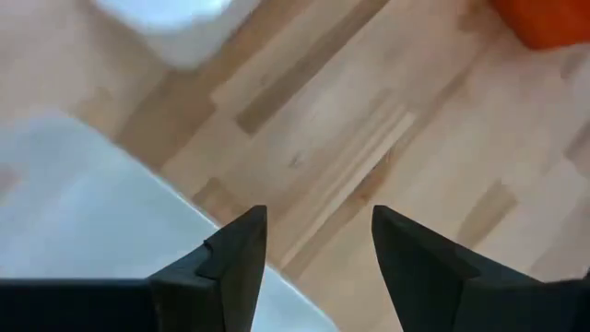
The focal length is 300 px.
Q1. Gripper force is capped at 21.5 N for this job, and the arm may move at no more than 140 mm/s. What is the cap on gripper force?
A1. The gripper force is capped at 21.5 N.

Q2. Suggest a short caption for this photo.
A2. Open black gripper above a wooden surface

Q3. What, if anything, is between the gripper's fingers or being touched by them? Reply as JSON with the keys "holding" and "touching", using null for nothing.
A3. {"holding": null, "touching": null}

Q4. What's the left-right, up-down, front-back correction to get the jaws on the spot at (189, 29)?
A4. 92 mm left, 77 mm up and 151 mm forward.

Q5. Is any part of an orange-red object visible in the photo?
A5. Yes, at the top right.

